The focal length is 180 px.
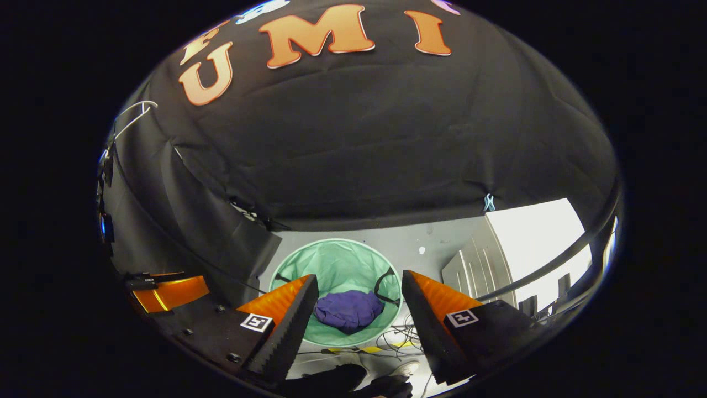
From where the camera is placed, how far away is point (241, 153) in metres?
0.659

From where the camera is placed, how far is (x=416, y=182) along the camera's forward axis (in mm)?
855

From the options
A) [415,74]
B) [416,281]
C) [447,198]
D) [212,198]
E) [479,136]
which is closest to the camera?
[416,281]

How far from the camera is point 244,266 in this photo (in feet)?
2.799

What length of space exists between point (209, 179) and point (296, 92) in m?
0.707

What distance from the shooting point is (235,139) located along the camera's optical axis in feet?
1.947

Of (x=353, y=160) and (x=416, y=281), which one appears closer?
(x=416, y=281)

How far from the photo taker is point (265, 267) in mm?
969

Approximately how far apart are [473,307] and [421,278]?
0.194ft

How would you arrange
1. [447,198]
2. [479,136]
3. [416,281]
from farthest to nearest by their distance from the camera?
[447,198]
[479,136]
[416,281]

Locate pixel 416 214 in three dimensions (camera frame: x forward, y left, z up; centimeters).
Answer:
(106.2, -38.9, -8.2)

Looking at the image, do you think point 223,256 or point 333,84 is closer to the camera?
point 333,84

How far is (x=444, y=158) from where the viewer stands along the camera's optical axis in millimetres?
737

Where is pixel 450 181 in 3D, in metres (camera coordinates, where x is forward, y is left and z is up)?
(0.852, -0.518, 0.137)

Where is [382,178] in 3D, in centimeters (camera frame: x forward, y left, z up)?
(82.9, -13.2, 13.6)

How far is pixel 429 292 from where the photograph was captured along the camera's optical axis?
0.103 m

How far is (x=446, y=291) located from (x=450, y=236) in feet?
3.573

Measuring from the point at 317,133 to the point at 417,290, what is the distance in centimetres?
67.5

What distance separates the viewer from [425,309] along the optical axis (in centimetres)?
8.3

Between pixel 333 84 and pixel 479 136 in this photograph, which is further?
pixel 479 136

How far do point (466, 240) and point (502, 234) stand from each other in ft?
2.357

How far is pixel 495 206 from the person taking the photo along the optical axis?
3.174 feet

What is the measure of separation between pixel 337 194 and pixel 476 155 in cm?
77.1
